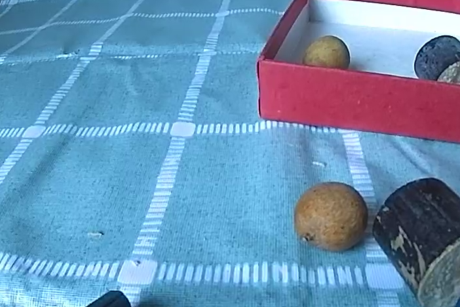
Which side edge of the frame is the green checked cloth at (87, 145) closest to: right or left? left
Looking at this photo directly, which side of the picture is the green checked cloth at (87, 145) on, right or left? left
